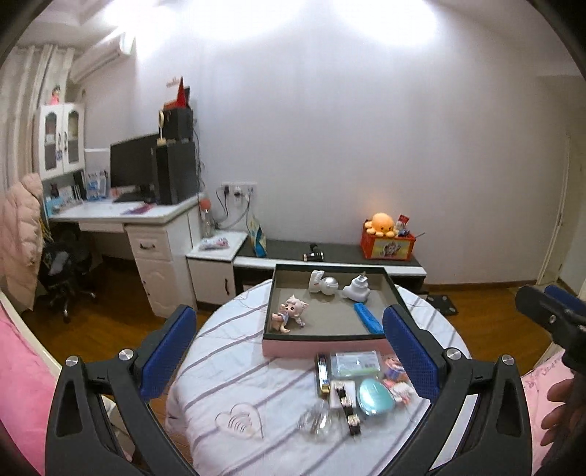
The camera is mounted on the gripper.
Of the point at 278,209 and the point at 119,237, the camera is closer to the point at 278,209.
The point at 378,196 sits 1.4 meters from the camera.
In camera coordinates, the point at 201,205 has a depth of 1.4 meters.
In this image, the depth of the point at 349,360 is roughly 0.3 meters.
